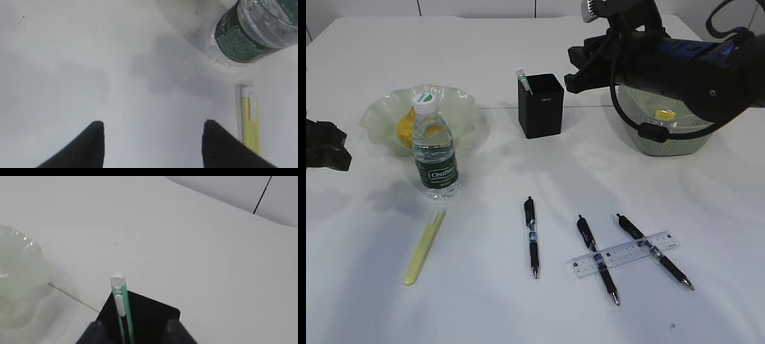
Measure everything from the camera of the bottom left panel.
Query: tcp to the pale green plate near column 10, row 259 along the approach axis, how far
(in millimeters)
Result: 329 mm more.
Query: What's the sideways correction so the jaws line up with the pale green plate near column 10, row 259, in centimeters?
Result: Estimate: 16.9 cm left.
